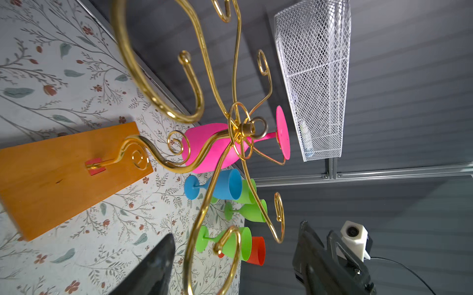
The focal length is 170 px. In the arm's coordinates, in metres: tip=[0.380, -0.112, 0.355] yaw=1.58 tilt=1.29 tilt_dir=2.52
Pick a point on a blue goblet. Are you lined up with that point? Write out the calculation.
Blue goblet: at (229, 176)
Spot straight below the gripper: (19, 233)
Offset right in the picture ≈ 0.295 m
Offset up in the picture ≈ 0.125 m
Picture right, in the arm's axes = (cos(yaw), sin(yaw)) = (cos(1.58), sin(1.58)) = (-0.009, 1.000)
Picture up, in the arm's axes = (-sin(yaw), cos(yaw)) = (-1.000, -0.009)
Move = offset right · picture right + offset up · picture up = 0.295 · (-0.009, 1.000) + 0.125 · (-1.000, -0.009) = (-0.128, 0.294) m
New position = tip + move = (0.380, -0.112) + (-0.128, 0.294) = (0.252, 0.182) m
Length of the move = √((-0.128)² + 0.294²) = 0.321 m
Lined up (within 0.02 m)? 0.321 ≥ 0.02, so no
